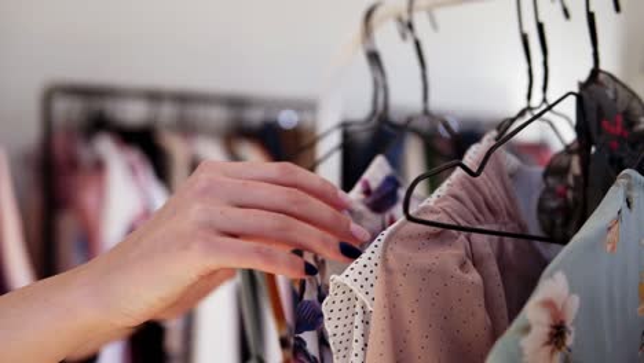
### Say the depth of the clothing rack at pixel (x=120, y=96).
3.44 m

